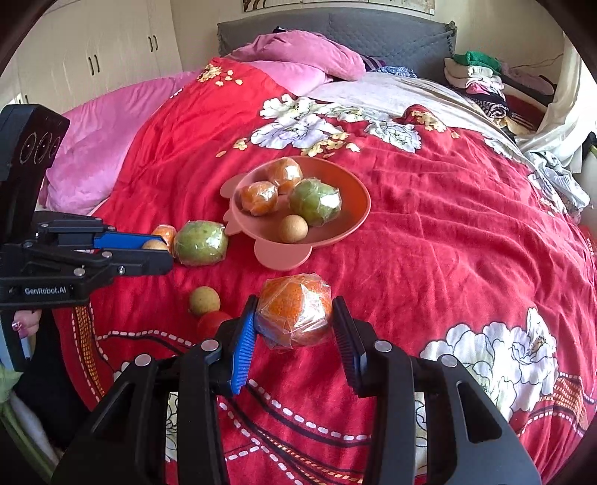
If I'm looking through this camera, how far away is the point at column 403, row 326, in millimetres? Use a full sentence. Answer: From the lens, the point at column 403, row 326 is about 139 millimetres away.
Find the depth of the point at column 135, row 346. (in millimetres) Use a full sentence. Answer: Measured from the camera, the point at column 135, row 346 is 154 millimetres away.
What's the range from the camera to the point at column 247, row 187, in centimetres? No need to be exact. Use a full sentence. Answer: The point at column 247, row 187 lies at roughly 23 centimetres from the camera.
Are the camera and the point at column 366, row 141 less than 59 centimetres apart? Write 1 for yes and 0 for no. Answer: 1
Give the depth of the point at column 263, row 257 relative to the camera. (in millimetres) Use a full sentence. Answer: The point at column 263, row 257 appears at a camera distance of 181 millimetres.
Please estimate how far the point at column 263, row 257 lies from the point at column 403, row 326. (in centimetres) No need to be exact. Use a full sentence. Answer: As the crow flies, the point at column 263, row 257 to the point at column 403, row 326 is 12 centimetres.
